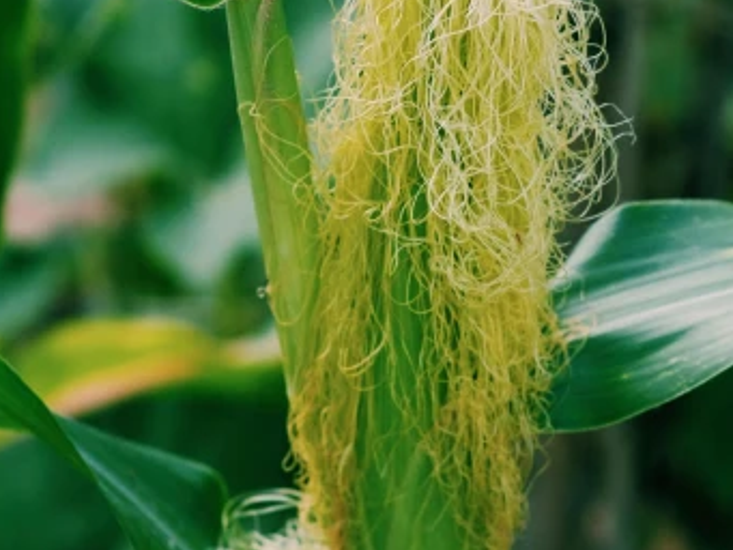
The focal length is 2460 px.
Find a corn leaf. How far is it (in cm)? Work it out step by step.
Position in the image: (145, 364)
Endpoints: (13, 359), (280, 366)
Apparent size = √((280 - 13)² + (366 - 359)²) = 267 px
Actual size ≈ 10.0 cm
Distance from the camera = focal length · actual size / apparent size = 2460 · 10.0 / 267 = 92.1 cm
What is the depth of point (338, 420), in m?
0.632
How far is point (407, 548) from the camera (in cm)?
63.2
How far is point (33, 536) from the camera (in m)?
1.077
